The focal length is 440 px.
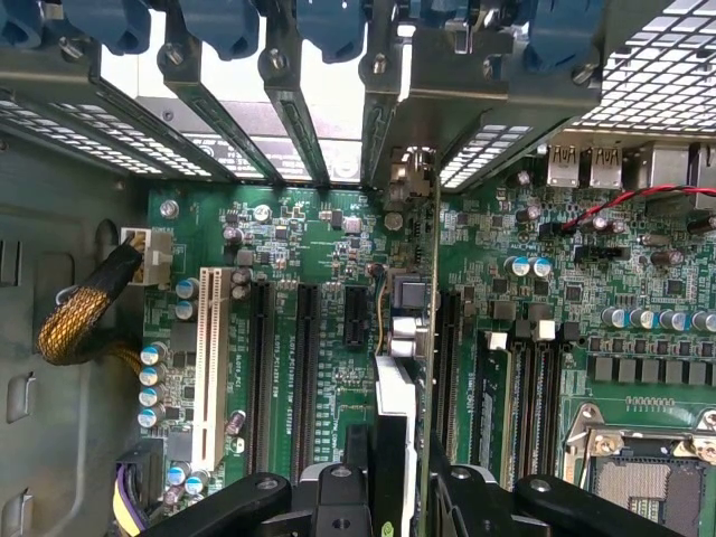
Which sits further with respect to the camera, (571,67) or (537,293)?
(537,293)

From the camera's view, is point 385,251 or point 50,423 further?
point 385,251

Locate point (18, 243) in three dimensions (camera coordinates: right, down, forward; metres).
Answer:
(-0.104, -0.009, 0.134)

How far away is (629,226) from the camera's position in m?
0.197

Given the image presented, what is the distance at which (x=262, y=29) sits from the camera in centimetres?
8.4

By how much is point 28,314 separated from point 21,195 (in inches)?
1.49

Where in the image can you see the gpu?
(408, 324)

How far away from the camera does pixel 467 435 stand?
198mm

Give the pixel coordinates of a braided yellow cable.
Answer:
(84,318)

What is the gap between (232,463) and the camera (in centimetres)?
19.9

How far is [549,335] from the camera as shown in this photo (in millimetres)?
179

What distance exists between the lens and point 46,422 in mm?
150

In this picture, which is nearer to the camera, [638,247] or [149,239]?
[149,239]

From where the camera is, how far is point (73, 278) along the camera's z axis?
161 millimetres

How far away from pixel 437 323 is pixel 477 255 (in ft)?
0.116

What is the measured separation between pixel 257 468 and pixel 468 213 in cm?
14.9

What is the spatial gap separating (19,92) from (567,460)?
233mm

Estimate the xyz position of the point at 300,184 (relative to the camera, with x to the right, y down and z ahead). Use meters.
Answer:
(-0.025, -0.040, 0.195)

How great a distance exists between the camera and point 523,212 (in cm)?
19.6
